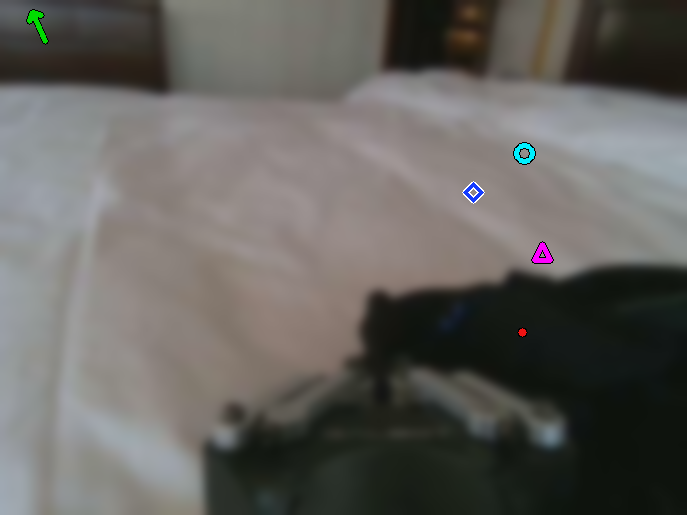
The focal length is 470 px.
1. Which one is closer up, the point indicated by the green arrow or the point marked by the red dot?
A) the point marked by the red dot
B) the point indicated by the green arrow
A
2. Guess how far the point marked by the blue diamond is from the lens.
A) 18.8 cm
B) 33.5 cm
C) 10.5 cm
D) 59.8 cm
D
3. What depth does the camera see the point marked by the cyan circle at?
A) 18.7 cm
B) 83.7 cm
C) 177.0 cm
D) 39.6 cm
B
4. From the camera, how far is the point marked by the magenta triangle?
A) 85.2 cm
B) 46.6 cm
B
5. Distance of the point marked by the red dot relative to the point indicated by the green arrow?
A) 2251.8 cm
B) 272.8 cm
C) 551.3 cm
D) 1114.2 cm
B
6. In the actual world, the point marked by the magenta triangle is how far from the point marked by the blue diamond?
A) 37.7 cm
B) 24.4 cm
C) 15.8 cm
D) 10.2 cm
C
